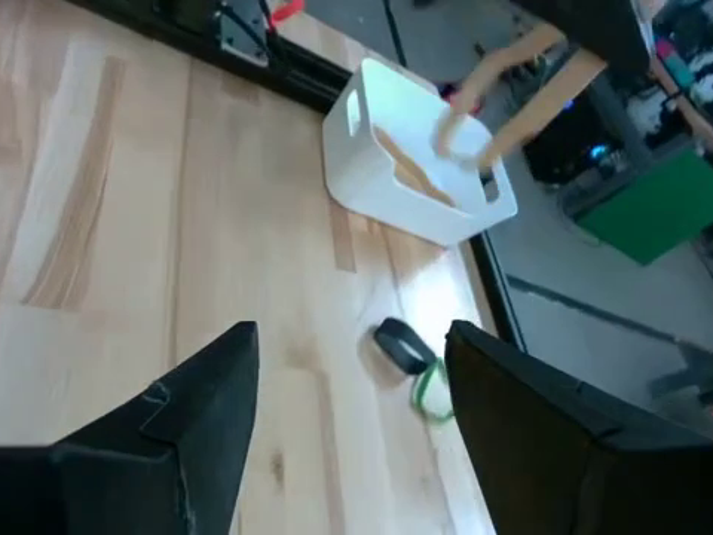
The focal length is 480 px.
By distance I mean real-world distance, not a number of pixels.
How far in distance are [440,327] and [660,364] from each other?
3.03m

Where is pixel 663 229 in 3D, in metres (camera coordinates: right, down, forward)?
(2.000, -0.248, 3.305)

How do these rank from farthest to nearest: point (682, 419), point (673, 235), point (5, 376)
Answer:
point (673, 235)
point (682, 419)
point (5, 376)

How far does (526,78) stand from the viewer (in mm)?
3709

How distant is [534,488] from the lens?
75 millimetres

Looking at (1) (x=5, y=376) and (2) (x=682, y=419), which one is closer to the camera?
(1) (x=5, y=376)

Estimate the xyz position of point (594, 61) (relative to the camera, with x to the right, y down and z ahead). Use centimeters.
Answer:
(11.1, -9.6, 23.3)

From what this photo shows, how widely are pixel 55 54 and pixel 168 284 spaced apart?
0.685 ft

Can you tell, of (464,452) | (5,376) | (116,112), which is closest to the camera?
(5,376)

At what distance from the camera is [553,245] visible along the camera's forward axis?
9.480 feet

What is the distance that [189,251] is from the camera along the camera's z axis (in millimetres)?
340

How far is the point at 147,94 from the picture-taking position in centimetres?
39.0

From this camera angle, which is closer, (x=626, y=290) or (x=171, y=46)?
(x=171, y=46)

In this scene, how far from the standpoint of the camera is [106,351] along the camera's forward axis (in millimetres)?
271

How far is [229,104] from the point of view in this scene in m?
0.45

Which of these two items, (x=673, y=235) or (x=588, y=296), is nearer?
(x=588, y=296)

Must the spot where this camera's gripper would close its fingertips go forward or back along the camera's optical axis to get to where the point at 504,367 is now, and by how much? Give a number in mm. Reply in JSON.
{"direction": "back", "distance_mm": 26}

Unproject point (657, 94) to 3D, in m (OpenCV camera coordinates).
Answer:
(1.804, -1.043, 3.033)

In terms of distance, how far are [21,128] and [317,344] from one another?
25.7 centimetres

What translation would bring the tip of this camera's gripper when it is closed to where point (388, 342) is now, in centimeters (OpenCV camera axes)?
(2.5, 4.4, 29.6)

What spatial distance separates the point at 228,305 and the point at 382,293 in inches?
6.24

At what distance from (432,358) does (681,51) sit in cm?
369.6

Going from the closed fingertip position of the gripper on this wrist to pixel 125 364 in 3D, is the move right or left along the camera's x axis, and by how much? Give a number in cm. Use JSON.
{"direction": "left", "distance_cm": 13.8}

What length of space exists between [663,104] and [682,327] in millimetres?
1518

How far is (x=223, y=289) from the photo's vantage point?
0.34 m

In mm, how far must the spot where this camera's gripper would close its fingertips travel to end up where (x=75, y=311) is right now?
232

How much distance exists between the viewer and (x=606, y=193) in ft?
10.27
